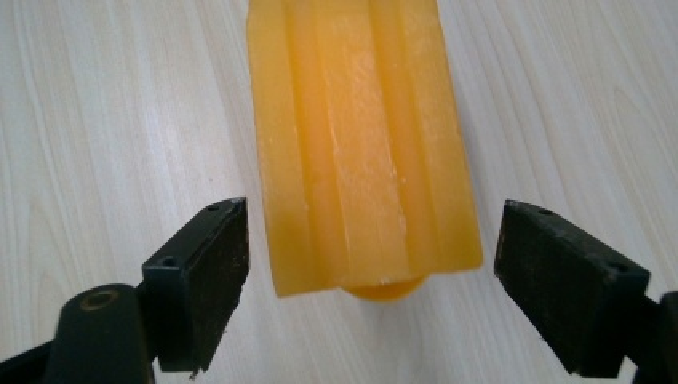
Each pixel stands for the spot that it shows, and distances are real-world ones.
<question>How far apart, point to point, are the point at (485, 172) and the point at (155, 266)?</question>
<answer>18.5 centimeters.</answer>
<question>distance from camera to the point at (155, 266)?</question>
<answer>6.4 centimeters.</answer>
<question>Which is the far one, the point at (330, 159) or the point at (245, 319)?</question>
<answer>The point at (245, 319).</answer>
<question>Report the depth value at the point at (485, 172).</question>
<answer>20.3 centimeters.</answer>
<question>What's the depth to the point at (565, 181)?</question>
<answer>20.2 centimeters.</answer>
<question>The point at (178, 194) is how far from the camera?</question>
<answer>20.2 centimeters.</answer>
